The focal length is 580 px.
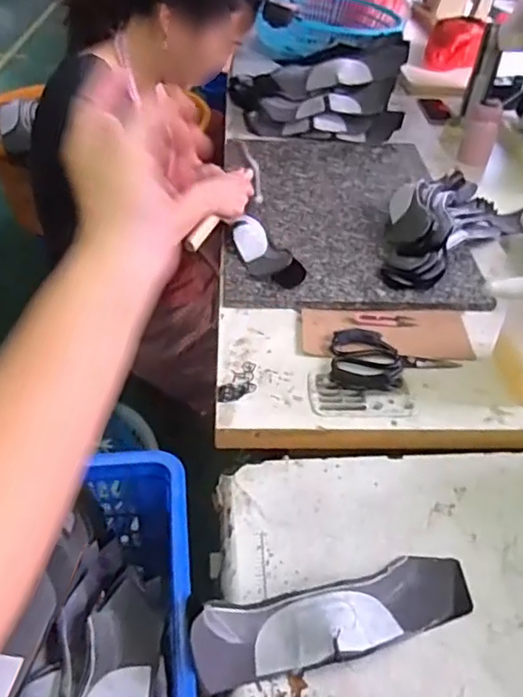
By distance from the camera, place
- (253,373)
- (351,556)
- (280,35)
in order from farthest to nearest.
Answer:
(280,35) → (253,373) → (351,556)

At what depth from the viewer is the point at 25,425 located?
0.271m

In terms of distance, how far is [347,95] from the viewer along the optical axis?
4.291 ft

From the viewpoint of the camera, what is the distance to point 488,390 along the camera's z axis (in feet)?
2.693

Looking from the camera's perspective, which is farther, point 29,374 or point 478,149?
point 478,149

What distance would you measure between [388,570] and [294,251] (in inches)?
21.55

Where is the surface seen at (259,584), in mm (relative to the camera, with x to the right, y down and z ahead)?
(-2, 259, 648)

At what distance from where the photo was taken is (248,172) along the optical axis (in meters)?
1.048

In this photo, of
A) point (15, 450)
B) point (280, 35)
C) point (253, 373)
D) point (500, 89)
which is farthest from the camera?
point (280, 35)

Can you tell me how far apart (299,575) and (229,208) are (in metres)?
0.585

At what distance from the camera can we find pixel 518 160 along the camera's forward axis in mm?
1295

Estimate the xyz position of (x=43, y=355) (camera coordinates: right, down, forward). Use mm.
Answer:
(-106, 3, 283)

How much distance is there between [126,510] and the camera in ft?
2.528

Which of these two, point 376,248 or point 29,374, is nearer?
point 29,374

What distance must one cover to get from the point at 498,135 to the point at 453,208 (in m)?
0.432

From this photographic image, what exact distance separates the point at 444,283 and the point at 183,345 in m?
0.494

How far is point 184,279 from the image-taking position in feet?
3.896

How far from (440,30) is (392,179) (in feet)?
2.703

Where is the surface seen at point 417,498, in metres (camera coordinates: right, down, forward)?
(0.193, 0.185, 0.727)

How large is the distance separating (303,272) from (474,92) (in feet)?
2.570

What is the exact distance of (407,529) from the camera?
0.698 meters

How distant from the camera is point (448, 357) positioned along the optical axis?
86.1 centimetres

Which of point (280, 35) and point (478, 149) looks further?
point (280, 35)
